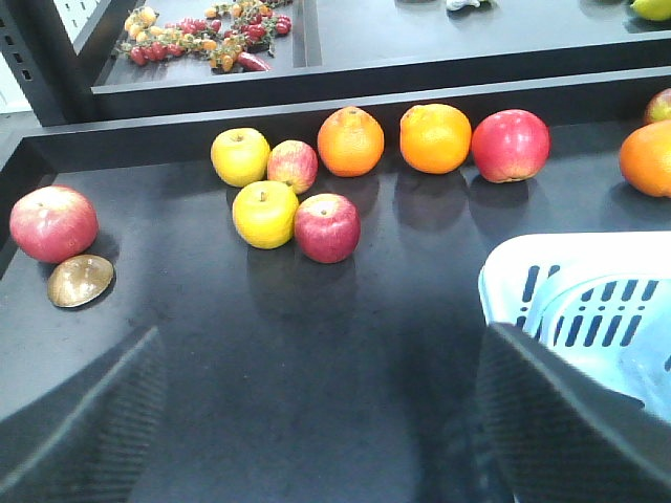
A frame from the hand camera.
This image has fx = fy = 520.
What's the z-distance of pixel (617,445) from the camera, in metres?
0.072 m
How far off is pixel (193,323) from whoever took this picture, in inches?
22.2 in
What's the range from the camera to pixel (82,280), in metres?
0.595 m
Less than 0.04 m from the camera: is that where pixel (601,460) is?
No
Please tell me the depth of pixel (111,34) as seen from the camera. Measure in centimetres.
105.7 cm
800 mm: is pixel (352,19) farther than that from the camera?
Yes
